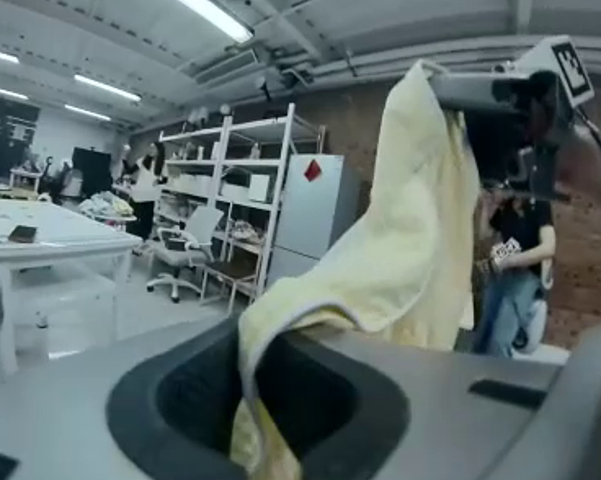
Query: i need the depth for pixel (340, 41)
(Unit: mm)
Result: 2205 mm
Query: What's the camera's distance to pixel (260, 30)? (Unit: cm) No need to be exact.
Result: 206 cm
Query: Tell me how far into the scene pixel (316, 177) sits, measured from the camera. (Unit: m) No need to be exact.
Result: 2.06 m
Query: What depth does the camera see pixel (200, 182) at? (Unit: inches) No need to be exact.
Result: 115 in
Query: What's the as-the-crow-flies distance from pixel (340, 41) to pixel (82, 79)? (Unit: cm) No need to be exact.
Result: 400 cm
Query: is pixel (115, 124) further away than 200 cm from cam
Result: Yes
